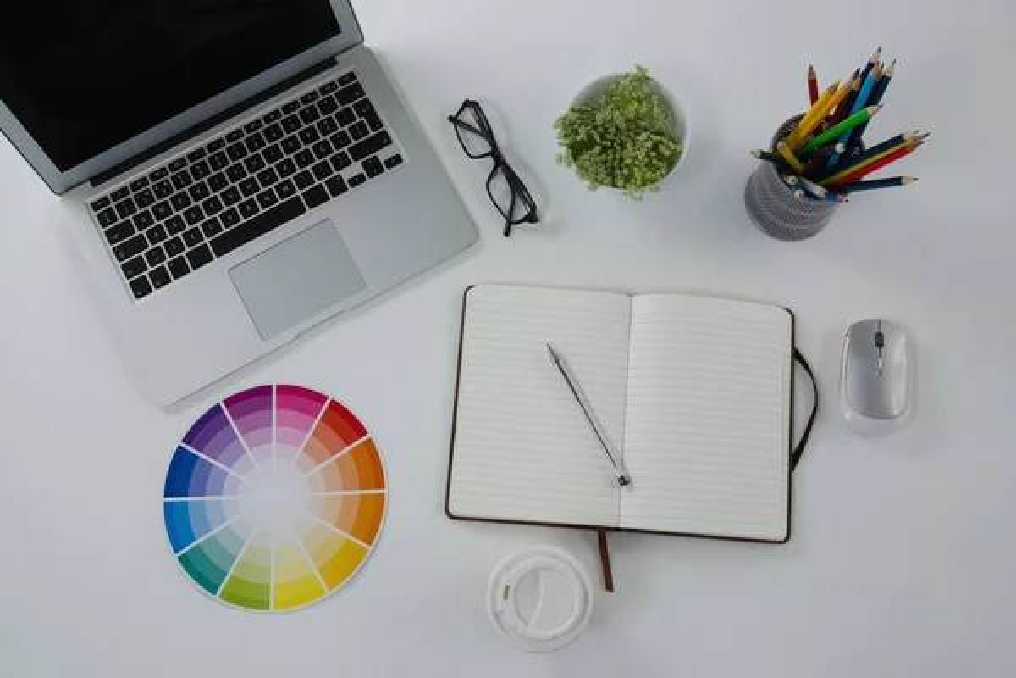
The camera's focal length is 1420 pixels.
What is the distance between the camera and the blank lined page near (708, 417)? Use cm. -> Estimated at 126.0 cm.
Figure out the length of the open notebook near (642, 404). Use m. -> close to 0.293 m
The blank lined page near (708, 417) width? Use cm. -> Probably around 14.4 cm.
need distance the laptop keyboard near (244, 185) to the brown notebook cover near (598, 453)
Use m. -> Around 0.403 m.
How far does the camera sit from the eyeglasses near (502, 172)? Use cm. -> Somewhere near 131.7 cm.
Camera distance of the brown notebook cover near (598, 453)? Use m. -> 1.254 m.
